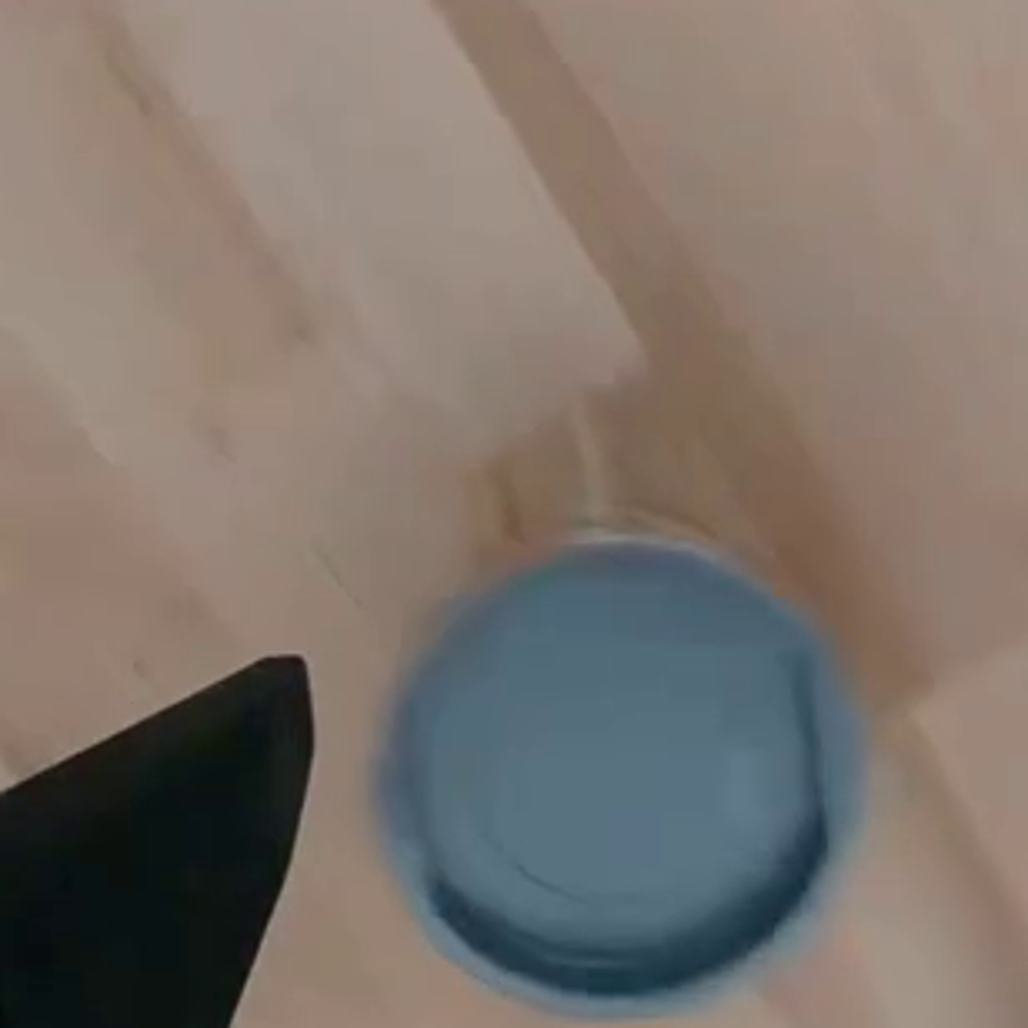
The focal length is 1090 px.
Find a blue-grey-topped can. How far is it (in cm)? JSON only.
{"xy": [625, 749], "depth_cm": 14.5}
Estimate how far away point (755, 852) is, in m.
0.145
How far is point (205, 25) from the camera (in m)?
0.183
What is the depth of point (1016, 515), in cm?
19.4
